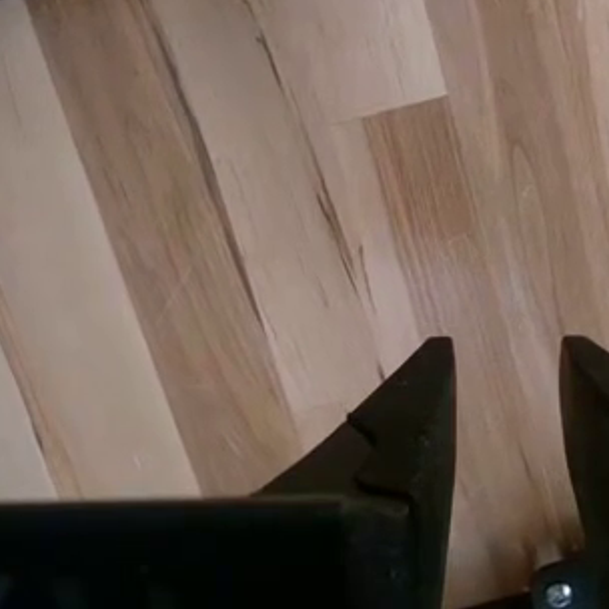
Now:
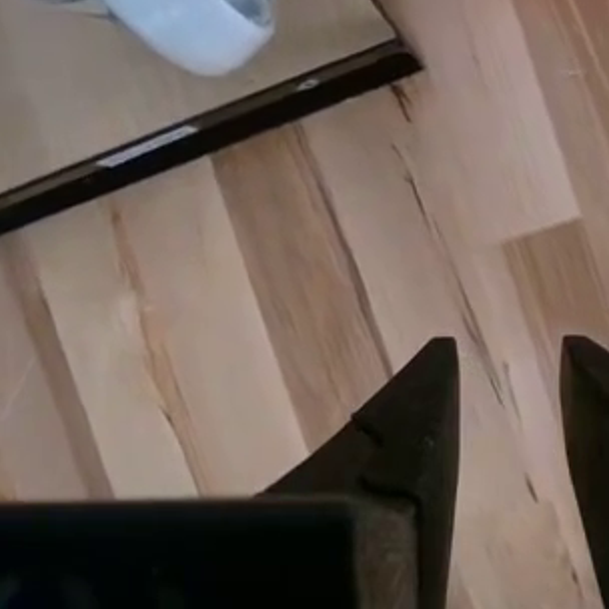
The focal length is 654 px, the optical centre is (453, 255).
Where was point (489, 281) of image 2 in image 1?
[347, 159]
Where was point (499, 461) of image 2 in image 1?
[352, 349]
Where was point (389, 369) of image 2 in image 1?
[236, 253]
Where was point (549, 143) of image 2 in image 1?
[418, 11]
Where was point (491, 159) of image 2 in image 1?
[354, 24]
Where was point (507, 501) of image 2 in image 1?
[358, 389]
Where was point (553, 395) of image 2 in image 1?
[410, 282]
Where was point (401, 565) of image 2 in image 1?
on the gripper
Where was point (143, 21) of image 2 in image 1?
out of view
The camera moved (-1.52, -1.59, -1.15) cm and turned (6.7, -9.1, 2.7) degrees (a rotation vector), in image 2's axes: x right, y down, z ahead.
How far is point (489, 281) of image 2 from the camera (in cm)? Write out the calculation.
In image 1: (347, 159)
Lens distortion: small
Without the rotation = (347, 159) rotated by (-6.7, 9.1, -2.7) degrees = (450, 240)
Disparity in y = 240 - 281 = -41 px
Pixels from centre = 240 - 255 = -15 px
Depth = (focal length * move down - pixels from centre * move ahead) / disparity = (654 * (-1.59) - (-15) * (-1.15)) / (-41) = (-1039.86 - 17.25) / (-41) = -1057.11 / (-41) = 25.8 cm
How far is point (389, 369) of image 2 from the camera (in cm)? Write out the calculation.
In image 1: (236, 253)
Lens distortion: small
Without the rotation = (236, 253) rotated by (-6.7, 9.1, -2.7) degrees = (347, 336)
Disparity in x = 347 - 389 = -42 px
Pixels from centre = 347 - 453 = -106 px
Depth = (focal length * move right - pixels from centre * move ahead) / disparity = (654 * (-1.52) - (-106) * (-1.15)) / (-42) = (-994.08 - 121.9) / (-42) = -1115.98 / (-42) = 26.6 cm
